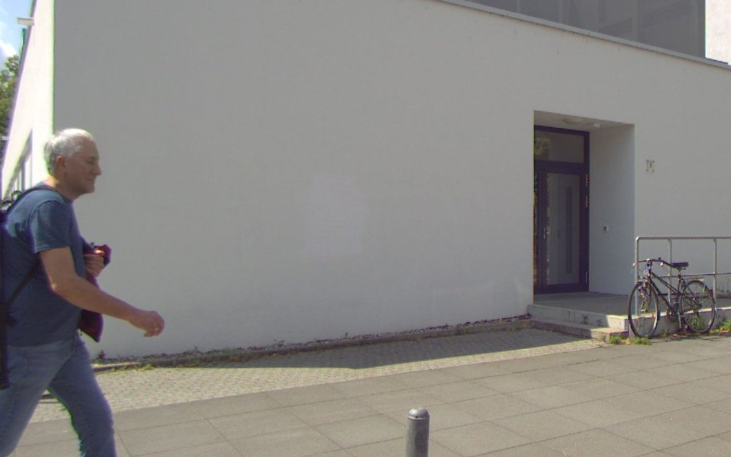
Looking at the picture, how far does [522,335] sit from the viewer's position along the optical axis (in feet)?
27.3

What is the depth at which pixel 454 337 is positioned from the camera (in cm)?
820

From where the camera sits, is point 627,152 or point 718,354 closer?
point 718,354

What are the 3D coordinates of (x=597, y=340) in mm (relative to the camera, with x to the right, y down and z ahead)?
(2753, 1280, 7744)

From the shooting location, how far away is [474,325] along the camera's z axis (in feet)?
29.5

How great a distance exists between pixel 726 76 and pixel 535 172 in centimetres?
449

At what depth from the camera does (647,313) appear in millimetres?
8409

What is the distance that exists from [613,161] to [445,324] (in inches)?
187

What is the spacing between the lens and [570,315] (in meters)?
9.04

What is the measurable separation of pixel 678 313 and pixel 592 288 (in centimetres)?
277

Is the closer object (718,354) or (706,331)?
(718,354)

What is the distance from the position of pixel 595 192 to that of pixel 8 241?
34.4 feet

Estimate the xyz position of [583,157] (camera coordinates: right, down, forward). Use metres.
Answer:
(3.97, -1.25, 11.87)

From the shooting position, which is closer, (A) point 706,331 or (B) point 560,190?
(A) point 706,331

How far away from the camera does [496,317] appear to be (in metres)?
9.16

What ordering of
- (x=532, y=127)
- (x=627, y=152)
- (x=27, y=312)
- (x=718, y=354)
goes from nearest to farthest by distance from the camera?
(x=27, y=312)
(x=718, y=354)
(x=627, y=152)
(x=532, y=127)

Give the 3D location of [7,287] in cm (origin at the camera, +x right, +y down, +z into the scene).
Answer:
(-141, 23, 298)

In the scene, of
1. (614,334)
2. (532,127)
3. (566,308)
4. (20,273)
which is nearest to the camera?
(20,273)

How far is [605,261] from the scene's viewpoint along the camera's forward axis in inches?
453

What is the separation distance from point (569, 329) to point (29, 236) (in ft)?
22.5

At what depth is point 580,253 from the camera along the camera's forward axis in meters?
12.0

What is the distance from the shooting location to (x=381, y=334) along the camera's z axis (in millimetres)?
8342

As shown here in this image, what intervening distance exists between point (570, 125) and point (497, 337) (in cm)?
543
